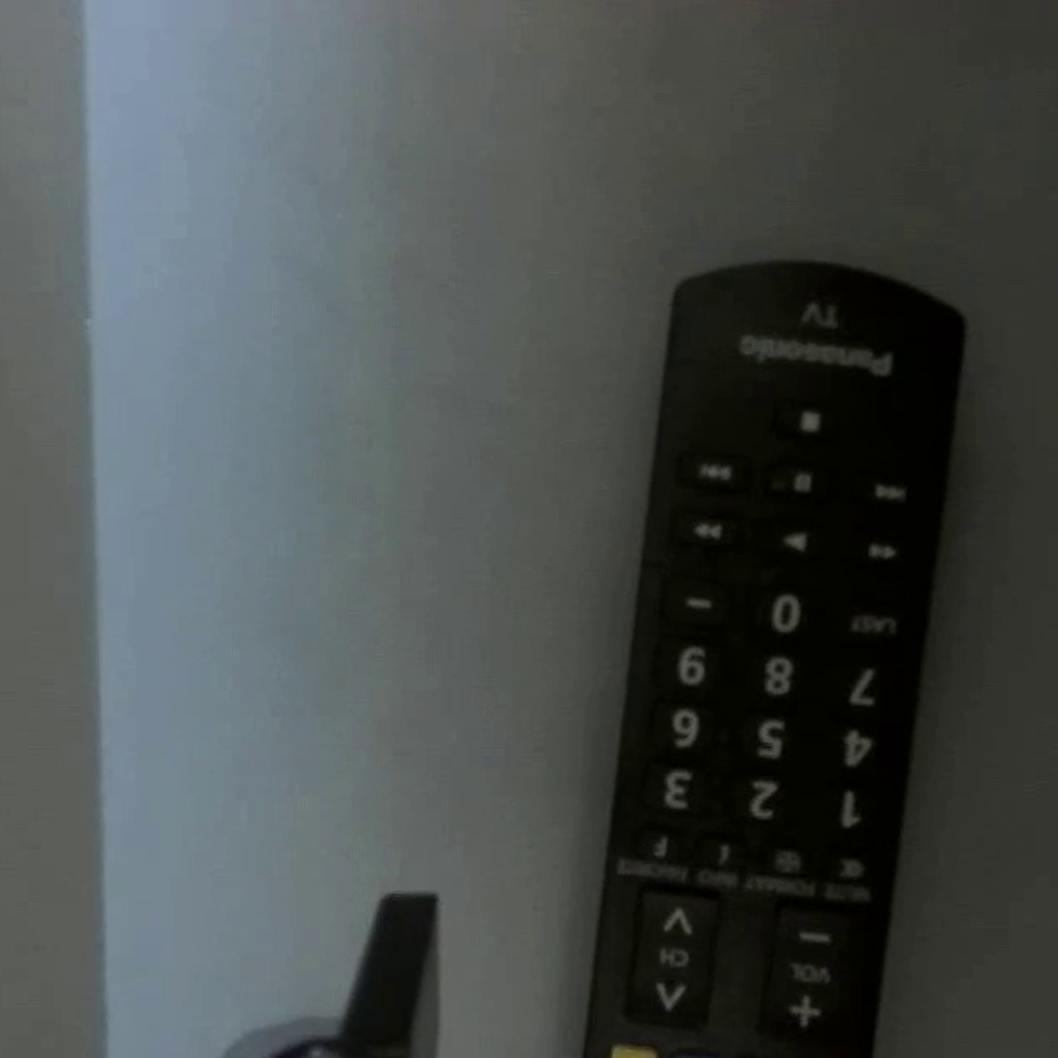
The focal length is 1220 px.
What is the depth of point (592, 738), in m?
0.230
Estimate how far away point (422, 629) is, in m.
0.229
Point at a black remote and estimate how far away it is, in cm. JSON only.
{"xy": [813, 345], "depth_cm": 19.8}
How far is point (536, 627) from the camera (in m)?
0.227
